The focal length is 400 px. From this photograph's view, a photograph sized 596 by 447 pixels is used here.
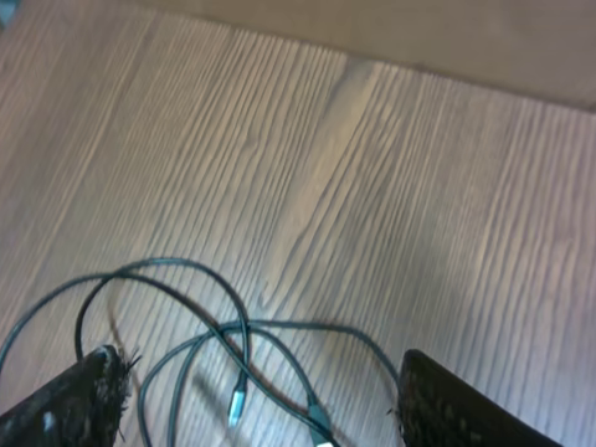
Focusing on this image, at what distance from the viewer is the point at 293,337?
33.6 centimetres

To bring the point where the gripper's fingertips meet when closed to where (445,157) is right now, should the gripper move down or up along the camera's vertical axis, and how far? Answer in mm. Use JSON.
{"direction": "up", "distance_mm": 94}

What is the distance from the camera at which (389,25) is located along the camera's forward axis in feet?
1.160

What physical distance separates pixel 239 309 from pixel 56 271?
17.5 centimetres

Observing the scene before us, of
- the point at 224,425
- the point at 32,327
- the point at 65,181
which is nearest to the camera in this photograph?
the point at 224,425

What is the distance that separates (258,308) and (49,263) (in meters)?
0.201

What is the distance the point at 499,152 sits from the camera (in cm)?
36.9

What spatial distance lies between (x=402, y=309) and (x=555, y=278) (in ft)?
0.412

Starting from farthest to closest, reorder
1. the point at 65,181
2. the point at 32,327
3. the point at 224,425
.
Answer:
1. the point at 65,181
2. the point at 32,327
3. the point at 224,425

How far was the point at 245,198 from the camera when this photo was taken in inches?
14.40

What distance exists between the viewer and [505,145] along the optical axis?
0.370 metres

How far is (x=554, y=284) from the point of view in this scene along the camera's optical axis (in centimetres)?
34.0

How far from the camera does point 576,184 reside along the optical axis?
14.16 inches

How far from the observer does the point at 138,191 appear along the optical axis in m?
0.371

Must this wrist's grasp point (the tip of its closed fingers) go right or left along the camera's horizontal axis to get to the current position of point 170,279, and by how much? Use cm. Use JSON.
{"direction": "left", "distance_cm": 10.6}

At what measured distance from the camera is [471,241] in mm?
351

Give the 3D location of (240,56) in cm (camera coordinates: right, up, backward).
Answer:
(-5.9, 16.8, -40.1)

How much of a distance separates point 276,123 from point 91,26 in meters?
0.238

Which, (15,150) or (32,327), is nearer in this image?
(32,327)

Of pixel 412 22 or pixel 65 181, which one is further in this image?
pixel 65 181

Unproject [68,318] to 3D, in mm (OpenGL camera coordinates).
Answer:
(-205, -85, -344)

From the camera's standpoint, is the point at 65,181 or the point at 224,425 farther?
the point at 65,181

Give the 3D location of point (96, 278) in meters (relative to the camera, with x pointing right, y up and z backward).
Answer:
(-0.183, -0.050, -0.352)

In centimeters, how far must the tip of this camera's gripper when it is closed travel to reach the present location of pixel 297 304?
25.0

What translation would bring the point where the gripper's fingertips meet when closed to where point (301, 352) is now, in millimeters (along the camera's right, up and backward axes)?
(9, -71, -238)

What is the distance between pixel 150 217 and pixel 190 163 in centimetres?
6.3

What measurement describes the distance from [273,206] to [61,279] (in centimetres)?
20.6
